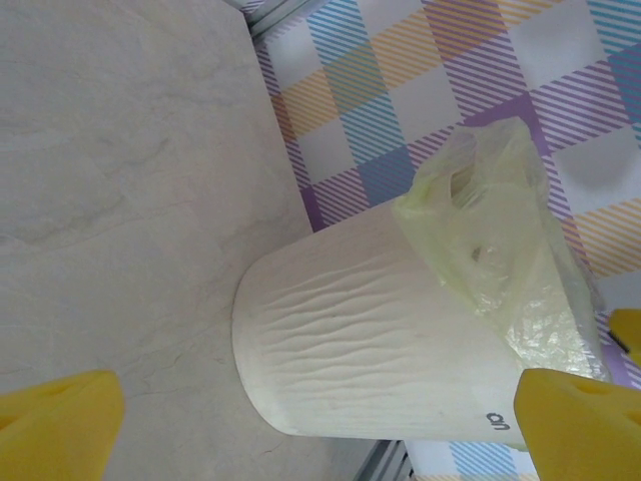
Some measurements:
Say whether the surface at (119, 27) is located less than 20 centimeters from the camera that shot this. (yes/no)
no

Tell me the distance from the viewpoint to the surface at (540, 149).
52.1 centimeters

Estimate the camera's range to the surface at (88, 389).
8.1 centimeters

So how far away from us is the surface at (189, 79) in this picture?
46.8 centimeters

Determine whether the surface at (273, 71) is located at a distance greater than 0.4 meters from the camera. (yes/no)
yes

